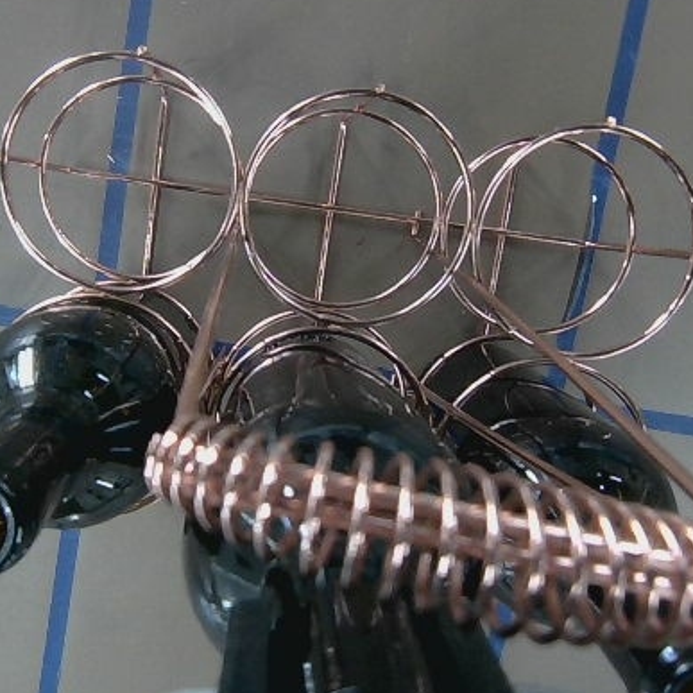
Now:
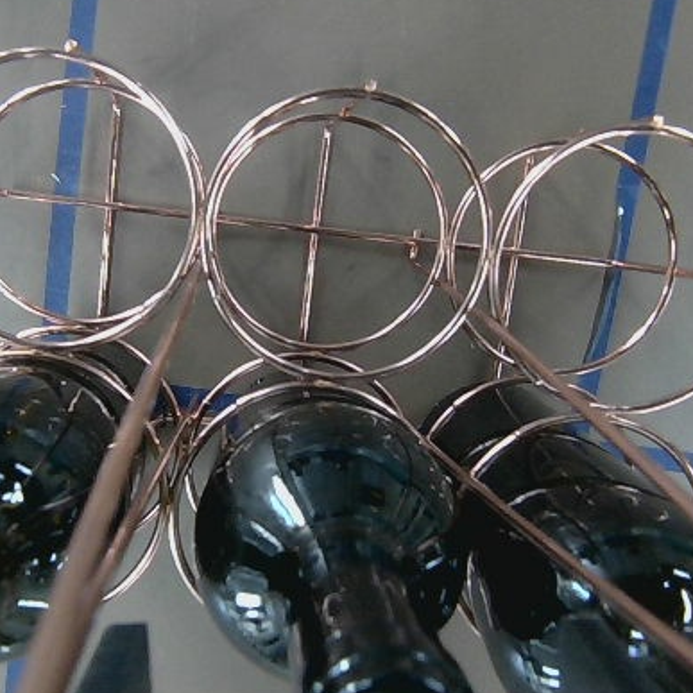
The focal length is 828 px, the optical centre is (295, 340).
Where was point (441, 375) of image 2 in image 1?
[436, 337]
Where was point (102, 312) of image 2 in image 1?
[148, 271]
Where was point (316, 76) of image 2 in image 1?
[335, 76]
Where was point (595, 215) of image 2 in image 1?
[572, 202]
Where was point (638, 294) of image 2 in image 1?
[606, 270]
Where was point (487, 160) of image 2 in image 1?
[477, 151]
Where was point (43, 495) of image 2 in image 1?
[118, 398]
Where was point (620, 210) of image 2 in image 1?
[594, 198]
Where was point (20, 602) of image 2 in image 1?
[95, 480]
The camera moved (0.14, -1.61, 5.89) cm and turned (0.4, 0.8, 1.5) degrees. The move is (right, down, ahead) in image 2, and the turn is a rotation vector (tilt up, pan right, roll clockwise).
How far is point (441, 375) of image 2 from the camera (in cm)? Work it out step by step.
Same point in image 1: (436, 337)
Lens distortion: small
With the camera's turn undone = (436, 337) rotated by (-0.4, -0.8, -1.5) degrees = (424, 339)
Shift in y = 339 - 375 = -36 px
Pixels from centre = 339 - 340 = -1 px
Depth = (focal length * move down - pixels from centre * move ahead) / shift = (828 * (-1.61) - (-1) * 5.89) / (-36) = (-1333.08 - (-5.89)) / (-36) = -1327.19 / (-36) = 36.9 cm
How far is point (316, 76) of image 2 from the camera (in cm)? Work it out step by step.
Same point in image 1: (335, 76)
Lens distortion: small
With the camera's turn undone = (335, 76) rotated by (-0.4, -0.8, -1.5) degrees = (317, 82)
Shift in y = 82 - 76 = 6 px, too small to triangulate
Depth ~ 34.2 cm
